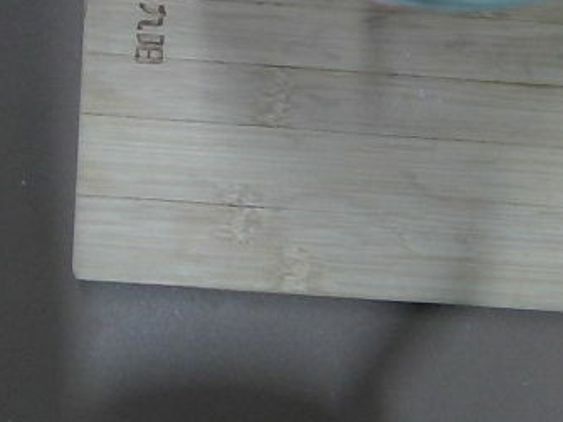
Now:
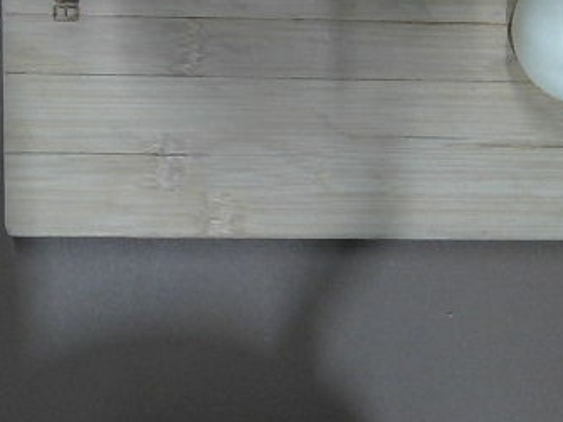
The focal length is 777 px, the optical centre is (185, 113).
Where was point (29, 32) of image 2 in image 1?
[109, 73]
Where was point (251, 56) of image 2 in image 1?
[340, 109]
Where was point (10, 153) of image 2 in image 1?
[82, 196]
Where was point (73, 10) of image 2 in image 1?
[156, 53]
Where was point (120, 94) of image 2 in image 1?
[200, 142]
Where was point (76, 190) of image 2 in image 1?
[148, 237]
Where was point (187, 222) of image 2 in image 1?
[261, 277]
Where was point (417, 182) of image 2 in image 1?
[505, 250]
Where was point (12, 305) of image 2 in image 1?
[73, 345]
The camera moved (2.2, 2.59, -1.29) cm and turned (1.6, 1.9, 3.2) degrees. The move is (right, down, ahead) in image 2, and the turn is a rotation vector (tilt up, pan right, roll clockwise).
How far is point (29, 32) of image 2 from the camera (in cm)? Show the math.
Same point in image 1: (109, 73)
Lens distortion: small
Corrected for the turn = (109, 73) rotated by (-1.6, -1.9, -3.2) degrees = (81, 100)
Shift in y = 100 - 32 = 68 px
Pixels from centre = 100 - 113 = -13 px
Depth = (focal length * move down - pixels from centre * move ahead) / shift = (777 * 2.59 - (-13) * (-1.29)) / 68 = (2012.43 - 16.77) / 68 = 1995.66 / 68 = 29.3 cm
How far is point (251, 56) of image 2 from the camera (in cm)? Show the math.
Same point in image 1: (340, 109)
Lens distortion: small
Corrected for the turn = (340, 109) rotated by (-1.6, -1.9, -3.2) degrees = (314, 123)
Shift in y = 123 - 56 = 67 px
Pixels from centre = 123 - 113 = 10 px
Depth = (focal length * move down - pixels from centre * move ahead) / shift = (777 * 2.59 - 10 * (-1.29)) / 67 = (2012.43 - (-12.9)) / 67 = 2025.33 / 67 = 30.2 cm
